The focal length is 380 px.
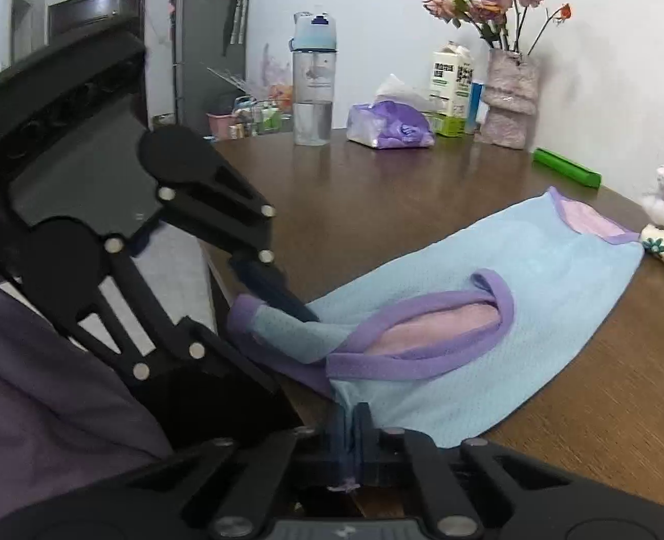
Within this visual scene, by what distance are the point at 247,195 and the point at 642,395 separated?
27.6cm

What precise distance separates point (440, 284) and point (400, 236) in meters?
0.088

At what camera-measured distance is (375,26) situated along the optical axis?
1265 mm

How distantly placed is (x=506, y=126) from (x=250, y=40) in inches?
94.85

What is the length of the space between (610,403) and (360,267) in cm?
20.2

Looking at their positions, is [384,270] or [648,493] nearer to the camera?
[648,493]

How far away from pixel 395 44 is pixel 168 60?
93.47 inches

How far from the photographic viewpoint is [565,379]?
192mm

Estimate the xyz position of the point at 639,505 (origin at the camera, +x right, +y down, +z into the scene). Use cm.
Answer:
(5.6, 4.0, 4.2)

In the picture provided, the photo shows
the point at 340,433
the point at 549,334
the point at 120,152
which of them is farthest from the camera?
the point at 549,334

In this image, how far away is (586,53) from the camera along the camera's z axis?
2.052 ft

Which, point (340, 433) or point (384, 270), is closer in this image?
point (340, 433)

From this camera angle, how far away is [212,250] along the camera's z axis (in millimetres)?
310

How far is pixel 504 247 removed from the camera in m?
0.318

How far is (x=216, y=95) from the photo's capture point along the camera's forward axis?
8.820ft

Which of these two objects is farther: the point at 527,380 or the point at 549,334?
the point at 549,334

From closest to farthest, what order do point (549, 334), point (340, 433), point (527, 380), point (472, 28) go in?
point (340, 433) < point (527, 380) < point (549, 334) < point (472, 28)

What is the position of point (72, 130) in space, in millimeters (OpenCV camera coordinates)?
(-120, -70, 140)

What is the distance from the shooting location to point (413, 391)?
0.180m

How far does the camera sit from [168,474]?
7.1 cm

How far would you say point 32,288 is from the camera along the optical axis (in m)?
0.127

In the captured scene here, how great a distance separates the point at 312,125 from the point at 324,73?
0.095 metres

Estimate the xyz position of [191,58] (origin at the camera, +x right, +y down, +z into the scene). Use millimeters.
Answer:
(-1074, -1655, 2474)
